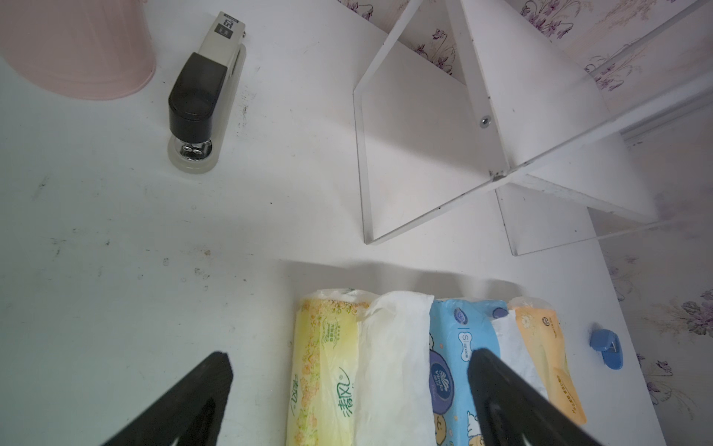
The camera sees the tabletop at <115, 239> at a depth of 0.178 meters.
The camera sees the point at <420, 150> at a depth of 0.378 meters.
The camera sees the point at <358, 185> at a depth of 0.298 meters.
